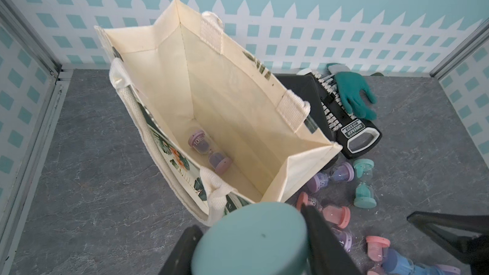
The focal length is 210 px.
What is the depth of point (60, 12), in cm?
45.9
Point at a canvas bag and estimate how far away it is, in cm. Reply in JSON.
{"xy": [188, 80], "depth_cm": 38.6}
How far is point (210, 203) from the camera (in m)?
0.199
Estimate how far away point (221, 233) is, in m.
0.087
